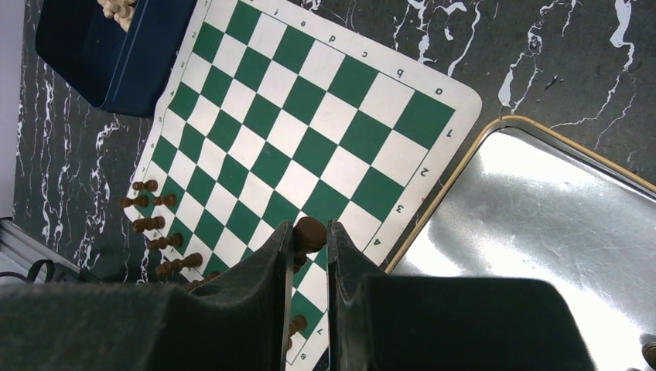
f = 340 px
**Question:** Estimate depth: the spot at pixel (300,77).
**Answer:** 32.6 cm

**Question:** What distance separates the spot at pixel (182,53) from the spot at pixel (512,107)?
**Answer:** 35.7 cm

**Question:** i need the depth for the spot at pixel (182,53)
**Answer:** 39.6 cm

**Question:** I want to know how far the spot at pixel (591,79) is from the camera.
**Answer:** 22.6 cm

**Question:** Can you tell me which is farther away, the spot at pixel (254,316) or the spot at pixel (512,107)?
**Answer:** The spot at pixel (512,107)

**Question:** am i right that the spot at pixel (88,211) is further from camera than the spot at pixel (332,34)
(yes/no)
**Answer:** Yes

